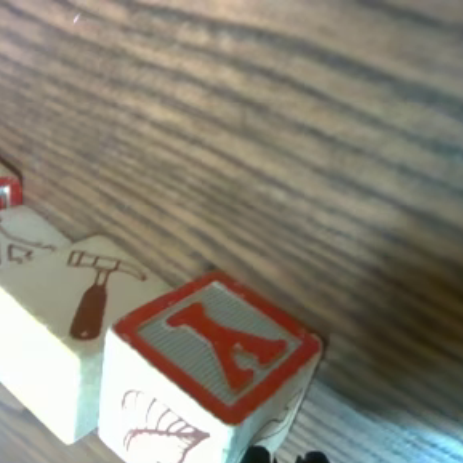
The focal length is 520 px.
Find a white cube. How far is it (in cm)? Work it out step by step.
Position in the image: (213, 354)
Opposite edges: (126, 461), (271, 305)
Size in the image = √((271 - 126)² + (461 - 305)²) = 213 px
Real size ≈ 4.1 cm
Depth = focal length × real size / size in the image = 520 × 4.1 / 213 = 10.0 cm
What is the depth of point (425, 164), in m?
0.079
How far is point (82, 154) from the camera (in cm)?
12.2
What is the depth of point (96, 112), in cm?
11.3
